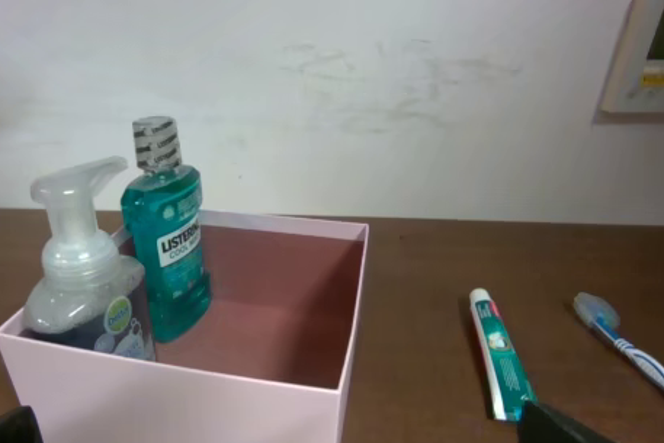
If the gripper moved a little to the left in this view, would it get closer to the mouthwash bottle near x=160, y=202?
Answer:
yes
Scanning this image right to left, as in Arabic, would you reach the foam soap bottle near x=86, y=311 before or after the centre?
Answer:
after
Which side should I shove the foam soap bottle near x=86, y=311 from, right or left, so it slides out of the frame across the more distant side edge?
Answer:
left
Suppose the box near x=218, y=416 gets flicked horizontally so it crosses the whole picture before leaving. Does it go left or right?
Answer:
right
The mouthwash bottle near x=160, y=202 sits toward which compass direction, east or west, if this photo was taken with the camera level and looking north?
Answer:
west
